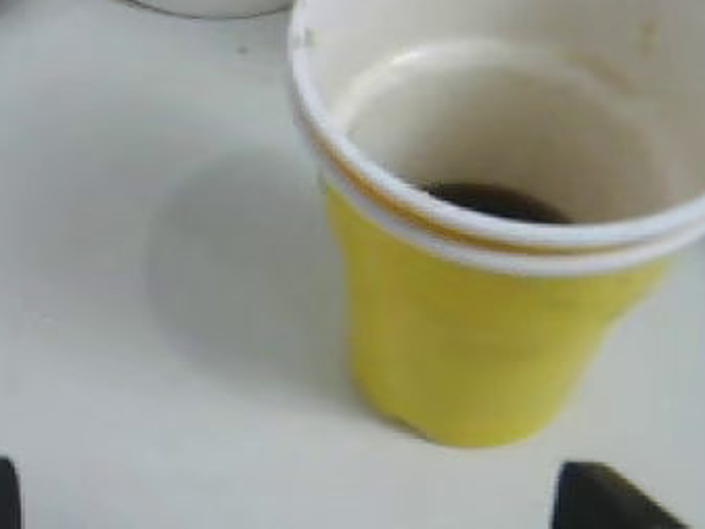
Please compare the spot at pixel <446, 245> and the spot at pixel <618, 456> and say which is nearer to the camera.
spot at pixel <446, 245>
Estimate the camera's range to the spot at pixel <505, 51>. [centimeters] No need to be exact. Just the number.
19
How far does the camera sit from the spot at pixel <49, 494>, in centimeters? No need to be exact. Just the number.
20
I'd like the distance from the camera to the spot at pixel <624, 293>. [centimeters] No need to be exact. Just the number.
16
Depth to the spot at pixel <293, 488>, please. [centimeters] No need to be exact. Just the number.
20
Say the depth of the spot at pixel <185, 496>. [centimeters] No need to be exact. Just the number.
20
